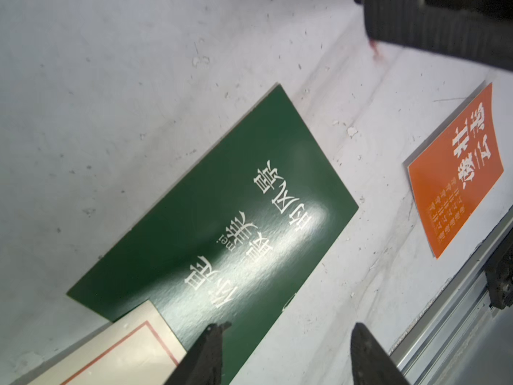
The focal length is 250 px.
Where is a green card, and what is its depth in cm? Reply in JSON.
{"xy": [222, 252], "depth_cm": 13.8}
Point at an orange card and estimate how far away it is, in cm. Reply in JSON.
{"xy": [455, 171], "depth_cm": 23.7}
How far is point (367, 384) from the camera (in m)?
0.074
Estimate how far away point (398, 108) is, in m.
0.190
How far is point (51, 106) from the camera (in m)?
0.097
